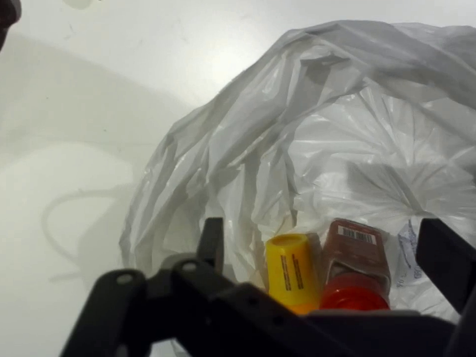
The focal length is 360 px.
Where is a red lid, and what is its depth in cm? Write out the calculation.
Position in the image: (354, 291)
Opposite edges: (323, 290), (383, 292)
Size in the image = √((383 − 323)² + (292 − 290)²) = 60 px
True size ≈ 3.6 cm
Distance = focal length × true size ÷ size in the image = 360 × 3.6 ÷ 60 = 21.6 cm
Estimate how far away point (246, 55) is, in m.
0.30
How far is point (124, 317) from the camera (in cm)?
9.2
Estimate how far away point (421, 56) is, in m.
0.24
